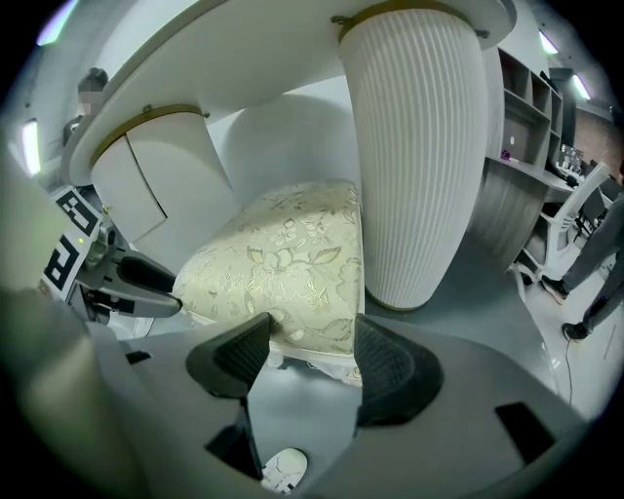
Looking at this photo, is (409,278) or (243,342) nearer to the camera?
(243,342)

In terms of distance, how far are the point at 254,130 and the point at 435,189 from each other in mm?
678

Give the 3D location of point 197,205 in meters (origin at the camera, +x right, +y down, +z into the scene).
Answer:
(-0.331, -0.115, 0.345)

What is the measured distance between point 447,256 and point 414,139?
0.952ft

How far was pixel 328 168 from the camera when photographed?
0.598m

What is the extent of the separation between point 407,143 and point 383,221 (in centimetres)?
17.6

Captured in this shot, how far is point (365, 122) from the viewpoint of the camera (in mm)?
225

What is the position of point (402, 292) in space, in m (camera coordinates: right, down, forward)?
(0.269, 0.144, 0.396)

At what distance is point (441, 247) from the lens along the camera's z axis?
10.65 inches

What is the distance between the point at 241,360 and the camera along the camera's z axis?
5.8 centimetres

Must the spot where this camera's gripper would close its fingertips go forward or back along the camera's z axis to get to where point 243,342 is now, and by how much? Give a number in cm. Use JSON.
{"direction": "back", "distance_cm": 4.4}

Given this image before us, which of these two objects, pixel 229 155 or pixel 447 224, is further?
pixel 229 155

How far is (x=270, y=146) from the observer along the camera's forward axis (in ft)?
1.803

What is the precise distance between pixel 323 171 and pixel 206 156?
0.455 m

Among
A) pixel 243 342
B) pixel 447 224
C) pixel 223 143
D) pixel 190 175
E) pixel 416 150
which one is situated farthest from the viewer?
pixel 223 143

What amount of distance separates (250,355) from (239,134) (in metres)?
0.767

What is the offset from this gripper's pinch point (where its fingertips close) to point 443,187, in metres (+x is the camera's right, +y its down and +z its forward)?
(0.227, -0.152, 0.085)

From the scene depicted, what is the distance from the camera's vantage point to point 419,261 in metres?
0.311

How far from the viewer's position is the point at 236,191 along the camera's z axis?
687mm

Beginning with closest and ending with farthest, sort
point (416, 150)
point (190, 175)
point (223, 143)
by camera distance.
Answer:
point (416, 150)
point (190, 175)
point (223, 143)

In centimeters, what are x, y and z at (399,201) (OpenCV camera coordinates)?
(17.0, -8.9, 26.2)

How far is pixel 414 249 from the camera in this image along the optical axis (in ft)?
0.981

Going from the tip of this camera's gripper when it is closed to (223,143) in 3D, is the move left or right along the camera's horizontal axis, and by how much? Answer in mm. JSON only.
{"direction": "left", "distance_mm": 410}

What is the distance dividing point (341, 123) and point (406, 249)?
0.528 metres

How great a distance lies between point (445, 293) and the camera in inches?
17.40

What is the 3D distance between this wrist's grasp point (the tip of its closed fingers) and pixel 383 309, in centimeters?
48.7

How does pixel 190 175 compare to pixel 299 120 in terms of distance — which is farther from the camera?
pixel 299 120
